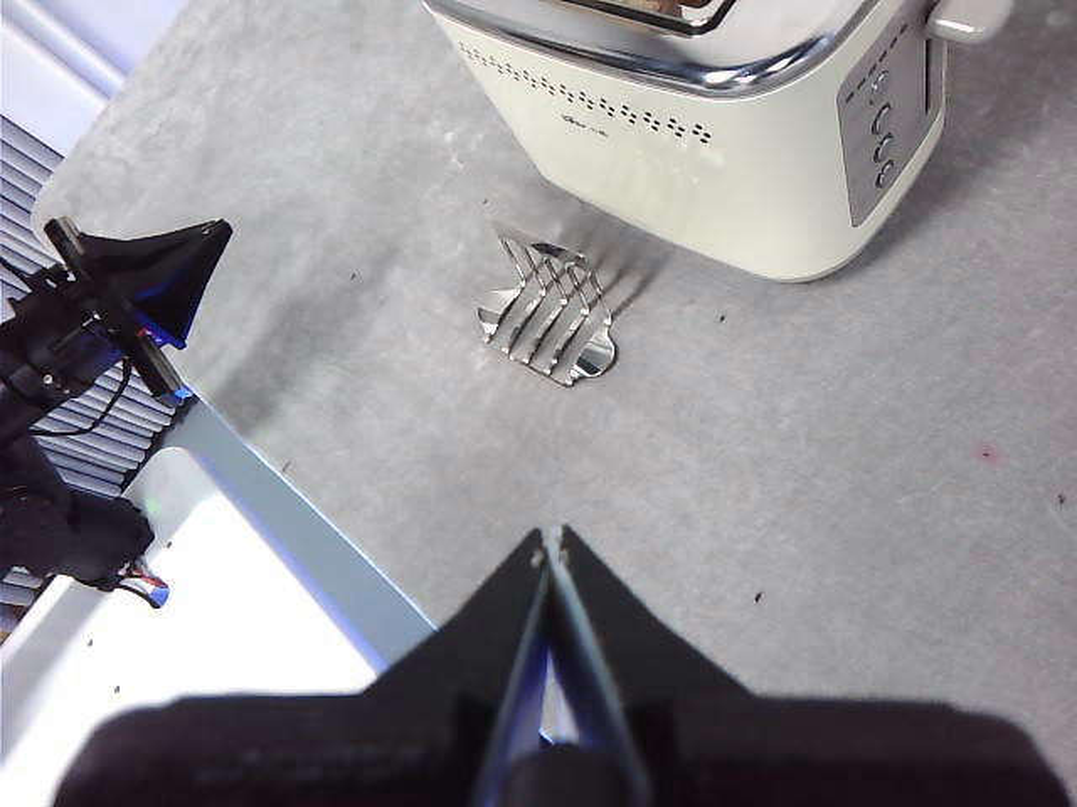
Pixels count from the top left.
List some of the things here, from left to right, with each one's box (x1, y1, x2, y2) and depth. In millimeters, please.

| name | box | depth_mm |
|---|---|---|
| cream toaster | [426, 0, 1011, 281] | 319 |
| metal toast rack | [478, 225, 618, 387] | 504 |

